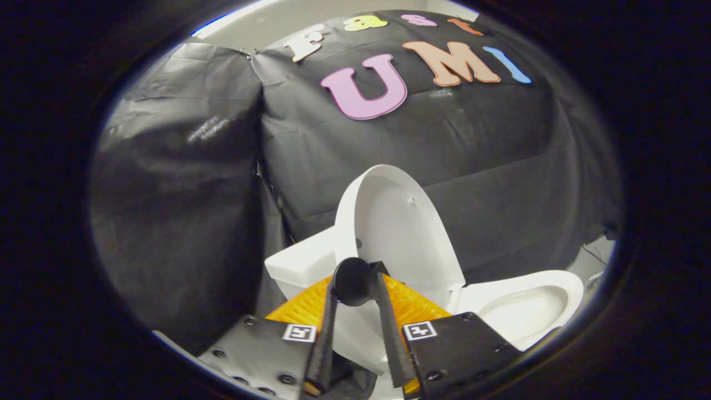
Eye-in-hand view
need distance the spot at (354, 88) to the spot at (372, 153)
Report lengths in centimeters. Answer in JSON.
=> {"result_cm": 32.7}
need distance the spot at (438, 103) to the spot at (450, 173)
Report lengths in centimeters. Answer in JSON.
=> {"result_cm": 29.7}
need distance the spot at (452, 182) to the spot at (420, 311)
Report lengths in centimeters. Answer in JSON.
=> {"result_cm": 57.1}
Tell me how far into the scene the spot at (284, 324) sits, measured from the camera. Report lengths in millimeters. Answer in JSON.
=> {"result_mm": 61}
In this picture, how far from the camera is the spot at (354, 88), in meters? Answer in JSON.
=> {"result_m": 0.570}
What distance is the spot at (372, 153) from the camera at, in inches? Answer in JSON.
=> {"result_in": 24.5}
